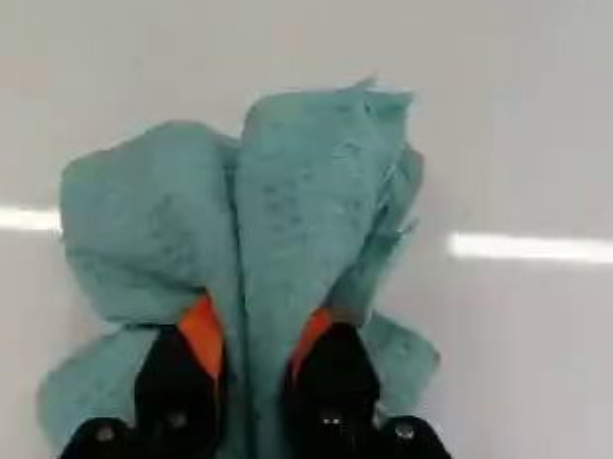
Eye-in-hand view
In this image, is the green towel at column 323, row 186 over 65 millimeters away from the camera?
yes
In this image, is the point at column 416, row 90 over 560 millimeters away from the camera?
no
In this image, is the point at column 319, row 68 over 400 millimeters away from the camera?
no
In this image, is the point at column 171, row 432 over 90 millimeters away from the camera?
yes
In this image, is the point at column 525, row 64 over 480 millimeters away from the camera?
no
